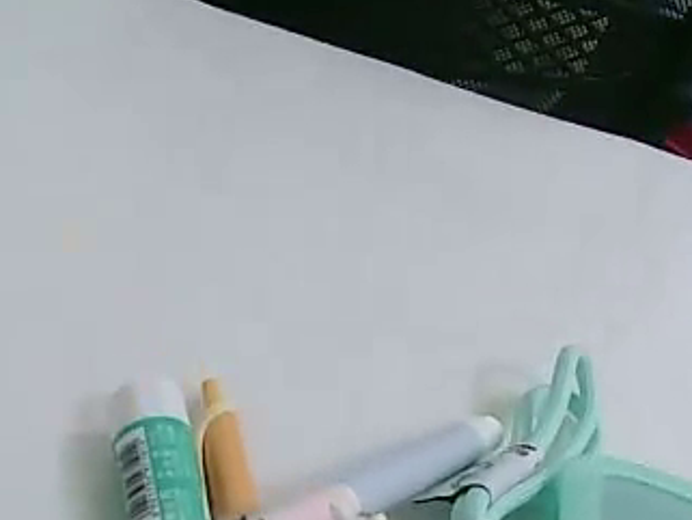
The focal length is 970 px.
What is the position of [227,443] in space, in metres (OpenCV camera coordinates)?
(-0.030, 0.046, 0.242)

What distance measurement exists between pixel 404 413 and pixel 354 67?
0.211 m

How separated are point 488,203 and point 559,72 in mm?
430

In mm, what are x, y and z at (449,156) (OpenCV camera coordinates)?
(44, -43, 420)

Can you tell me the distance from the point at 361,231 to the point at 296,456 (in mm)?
116

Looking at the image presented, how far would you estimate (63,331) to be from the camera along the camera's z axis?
0.900ft

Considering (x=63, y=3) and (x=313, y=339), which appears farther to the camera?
(x=63, y=3)

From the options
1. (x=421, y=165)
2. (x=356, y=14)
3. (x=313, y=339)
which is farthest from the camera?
(x=356, y=14)

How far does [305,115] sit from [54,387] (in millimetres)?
189

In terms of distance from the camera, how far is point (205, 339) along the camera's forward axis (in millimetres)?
289

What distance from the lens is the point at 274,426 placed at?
0.271 meters

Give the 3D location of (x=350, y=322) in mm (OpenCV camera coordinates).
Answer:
(1, 20, 316)

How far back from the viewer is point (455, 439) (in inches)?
10.41

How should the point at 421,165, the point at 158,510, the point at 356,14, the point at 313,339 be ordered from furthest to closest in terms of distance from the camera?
the point at 356,14 → the point at 421,165 → the point at 313,339 → the point at 158,510

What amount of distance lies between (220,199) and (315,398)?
9.5 centimetres

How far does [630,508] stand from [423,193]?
162 millimetres

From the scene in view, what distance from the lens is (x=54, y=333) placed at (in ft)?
0.896

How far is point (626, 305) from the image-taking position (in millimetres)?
374

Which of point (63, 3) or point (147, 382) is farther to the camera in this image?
point (63, 3)

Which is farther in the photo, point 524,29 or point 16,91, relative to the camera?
point 524,29

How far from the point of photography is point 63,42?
0.396m

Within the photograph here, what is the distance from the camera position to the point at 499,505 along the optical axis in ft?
0.783

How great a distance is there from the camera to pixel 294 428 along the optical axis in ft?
0.894
